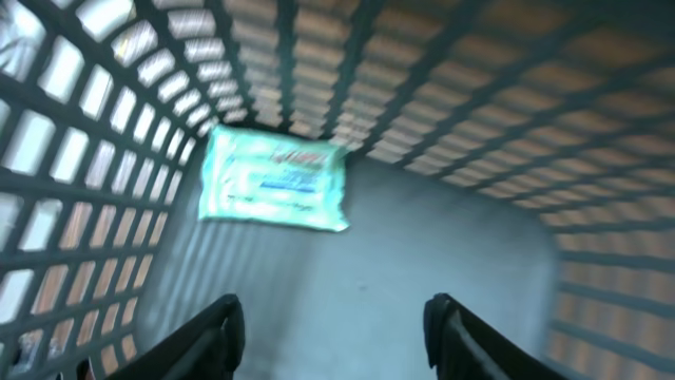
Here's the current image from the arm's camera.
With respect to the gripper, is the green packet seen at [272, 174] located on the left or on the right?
left
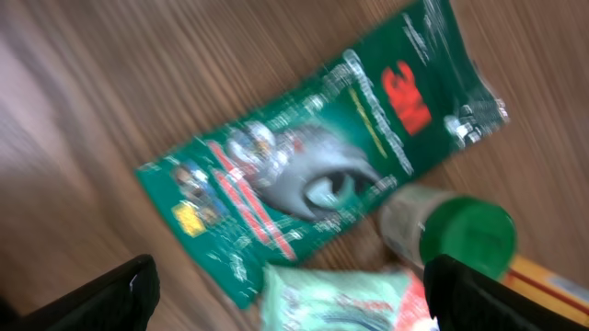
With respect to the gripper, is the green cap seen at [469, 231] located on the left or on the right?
right
